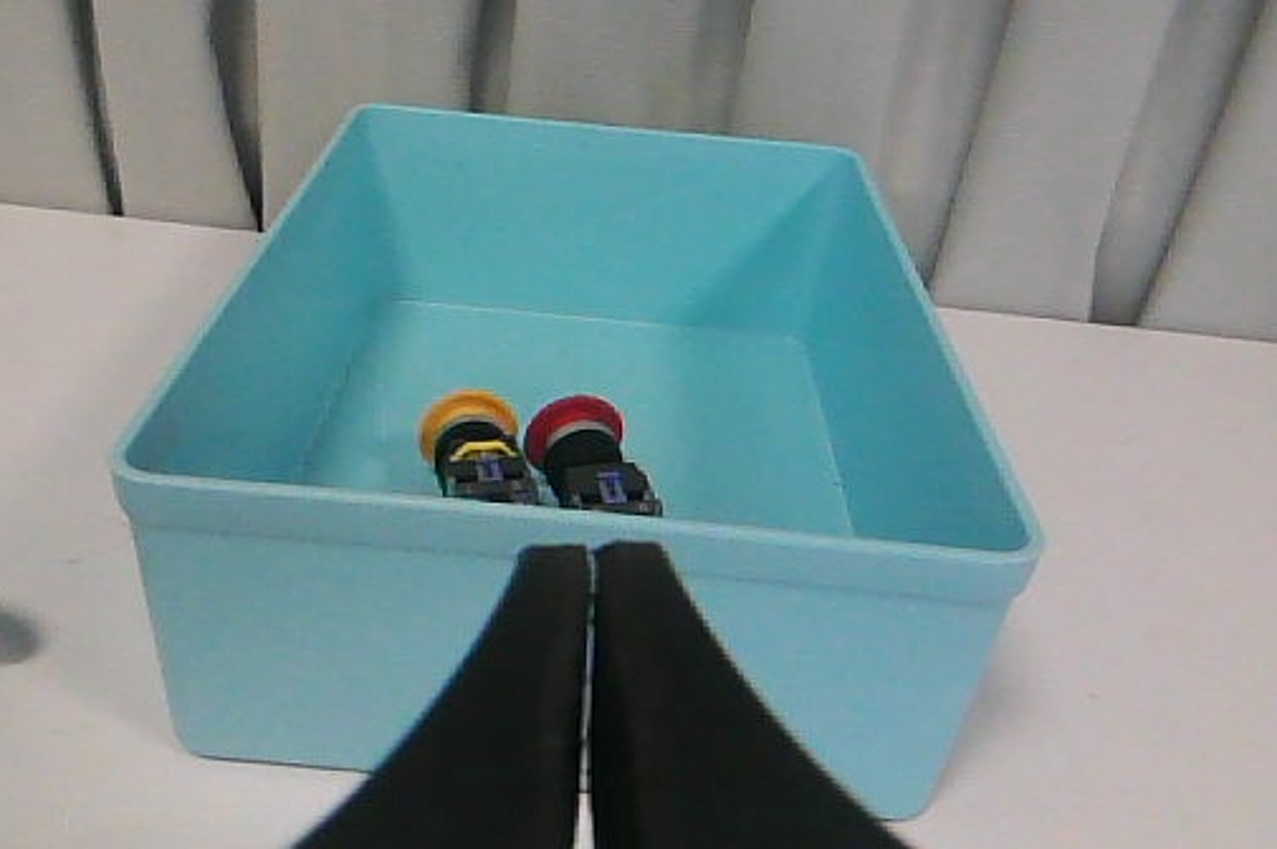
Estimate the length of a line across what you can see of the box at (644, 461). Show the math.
Actual span ≈ 24.1 cm
Edge pixels: (141, 417), (1020, 494)
Span in pixels = √((1020 - 141)² + (494 - 417)²) = 882 px
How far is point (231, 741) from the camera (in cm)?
37.2
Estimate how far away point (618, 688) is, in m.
0.089
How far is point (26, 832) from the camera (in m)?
0.349
